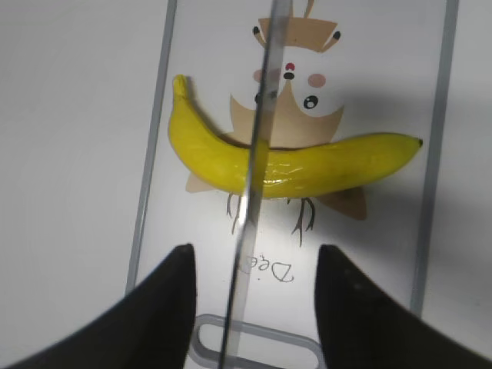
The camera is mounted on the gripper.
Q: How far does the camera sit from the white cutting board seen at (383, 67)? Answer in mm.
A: approximately 280 millimeters
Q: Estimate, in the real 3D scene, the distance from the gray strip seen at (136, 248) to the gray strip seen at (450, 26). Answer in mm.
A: approximately 292 millimeters
